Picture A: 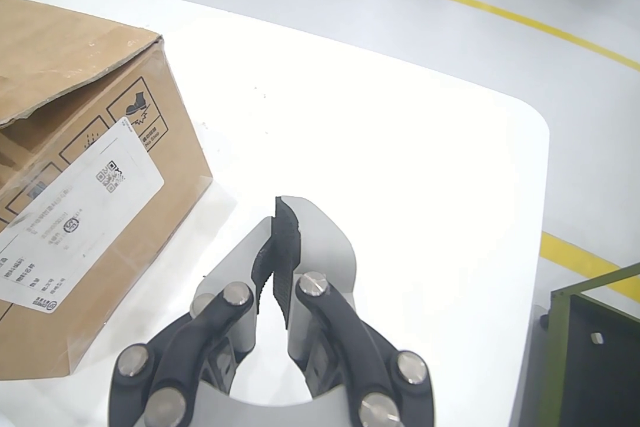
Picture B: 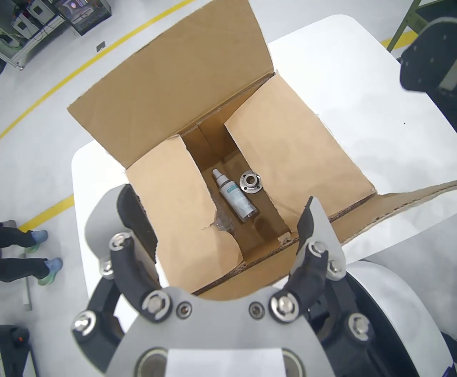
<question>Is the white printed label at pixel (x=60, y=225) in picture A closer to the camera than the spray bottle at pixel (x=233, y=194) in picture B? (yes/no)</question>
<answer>yes</answer>
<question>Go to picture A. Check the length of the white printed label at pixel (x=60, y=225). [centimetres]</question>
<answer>12.8cm</answer>
